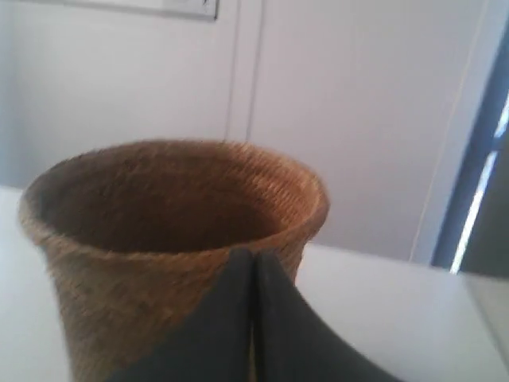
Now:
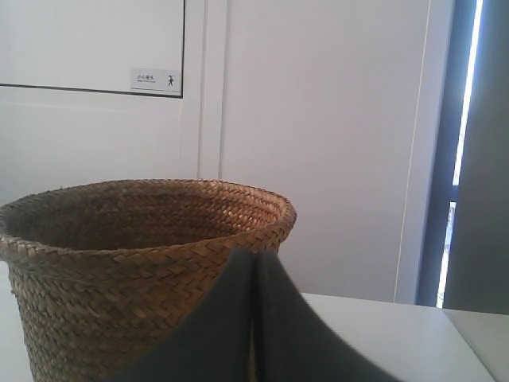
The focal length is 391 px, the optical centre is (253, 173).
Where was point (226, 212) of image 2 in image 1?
[255, 181]
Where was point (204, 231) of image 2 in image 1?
[234, 197]
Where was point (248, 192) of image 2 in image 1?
[280, 163]
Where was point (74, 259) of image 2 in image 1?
[105, 263]
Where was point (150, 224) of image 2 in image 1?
[180, 185]
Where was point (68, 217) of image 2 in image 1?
[101, 181]
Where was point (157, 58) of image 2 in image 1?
out of view
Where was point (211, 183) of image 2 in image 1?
[243, 148]
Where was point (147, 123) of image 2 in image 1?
[178, 53]
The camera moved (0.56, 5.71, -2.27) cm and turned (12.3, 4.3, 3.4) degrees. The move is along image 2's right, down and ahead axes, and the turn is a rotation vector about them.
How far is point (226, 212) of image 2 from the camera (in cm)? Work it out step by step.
Match in image 1: (255, 181)
Lens distortion: small
With the camera's turn undone = (255, 181) rotated by (-12.3, -4.3, -3.4) degrees = (228, 268)
Parallax in y = 268 - 212 = 56 px
Pixels from centre = 268 - 173 = 95 px
Depth = (focal length * move down - pixels from centre * move ahead) / parallax = (391 * 5.71 - 95 * (-2.27)) / 56 = (2232.61 - (-215.65)) / 56 = 2448.26 / 56 = 43.7 cm
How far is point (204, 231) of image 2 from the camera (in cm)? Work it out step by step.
Match in image 1: (234, 197)
Lens distortion: small
With the camera's turn undone = (234, 197) rotated by (-12.3, -4.3, -3.4) degrees = (207, 286)
Parallax in y = 286 - 231 = 55 px
Pixels from centre = 286 - 173 = 113 px
Depth = (focal length * move down - pixels from centre * move ahead) / parallax = (391 * 5.71 - 113 * (-2.27)) / 55 = (2232.61 - (-256.51)) / 55 = 2489.12 / 55 = 45.3 cm
